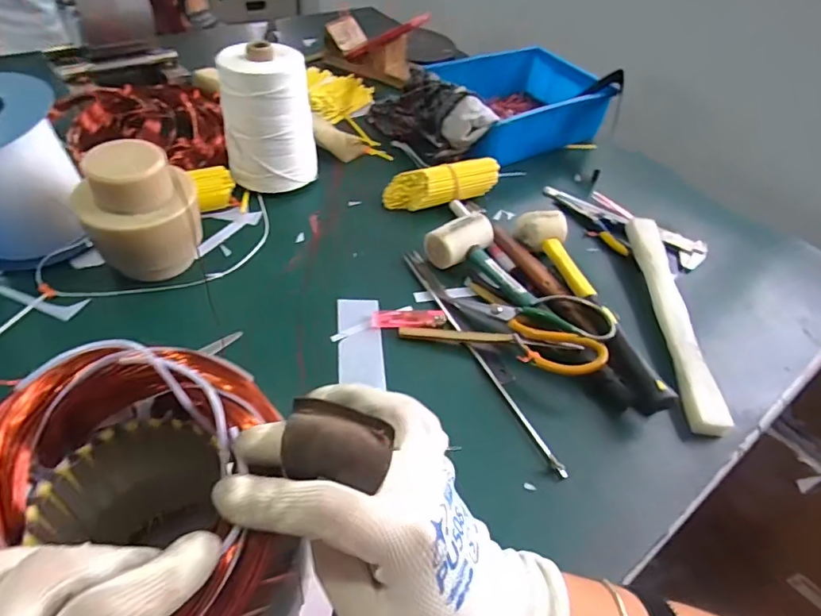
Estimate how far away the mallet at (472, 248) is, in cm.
56.0
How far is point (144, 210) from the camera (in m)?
0.465
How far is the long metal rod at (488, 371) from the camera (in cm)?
52.0
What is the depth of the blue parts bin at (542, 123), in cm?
84.6
